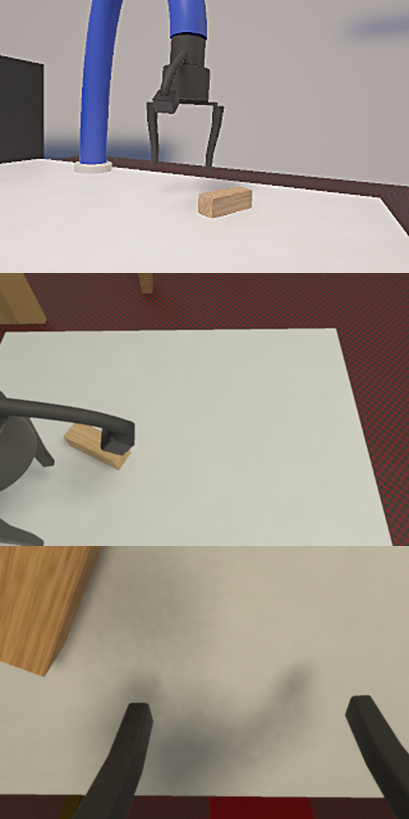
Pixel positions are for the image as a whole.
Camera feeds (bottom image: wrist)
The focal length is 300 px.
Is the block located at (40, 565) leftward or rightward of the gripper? Left.
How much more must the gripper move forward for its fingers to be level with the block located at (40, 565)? Approximately 25 mm.
